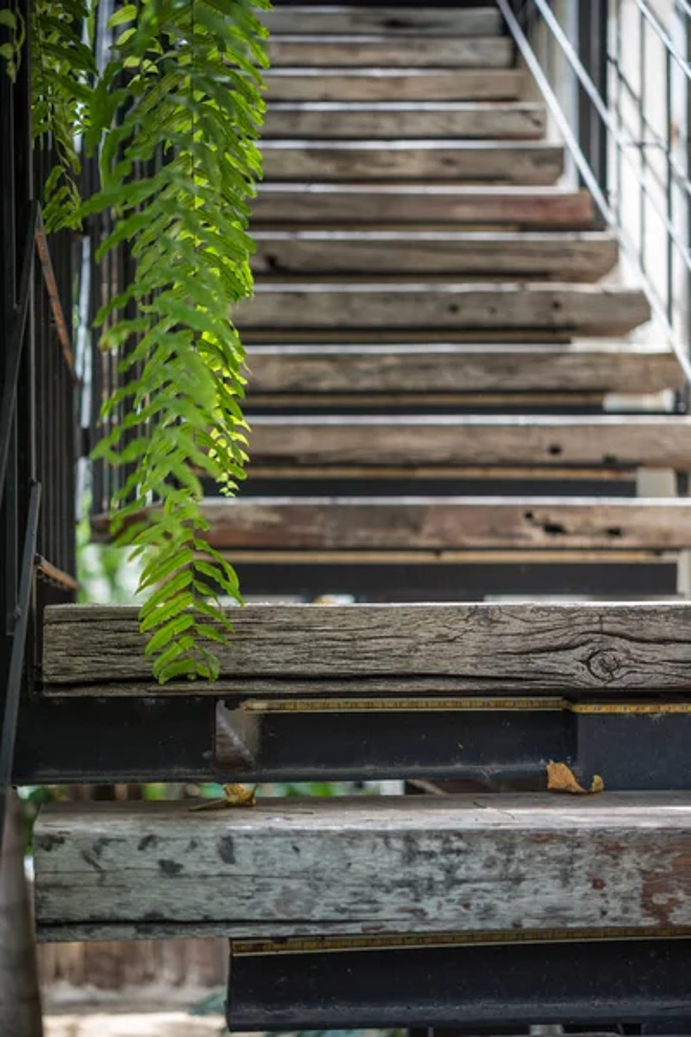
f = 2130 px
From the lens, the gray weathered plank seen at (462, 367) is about 4.16 metres away.
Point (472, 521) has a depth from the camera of 3.78 metres.
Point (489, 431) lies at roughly 3.97 metres from the camera.
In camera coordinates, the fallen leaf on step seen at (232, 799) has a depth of 2.55 metres.
